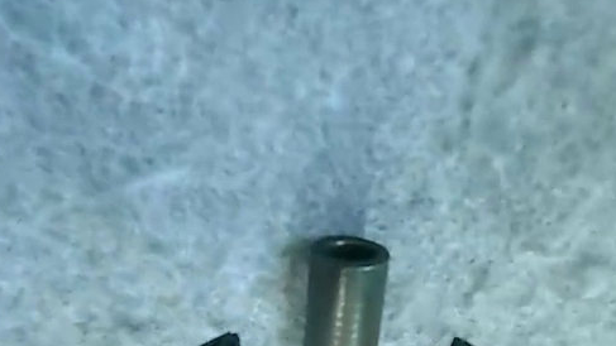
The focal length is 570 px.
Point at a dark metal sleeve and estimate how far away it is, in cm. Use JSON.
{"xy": [347, 313], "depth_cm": 12.6}
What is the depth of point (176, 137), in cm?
11.8
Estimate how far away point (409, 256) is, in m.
0.14
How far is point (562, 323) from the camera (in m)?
0.16
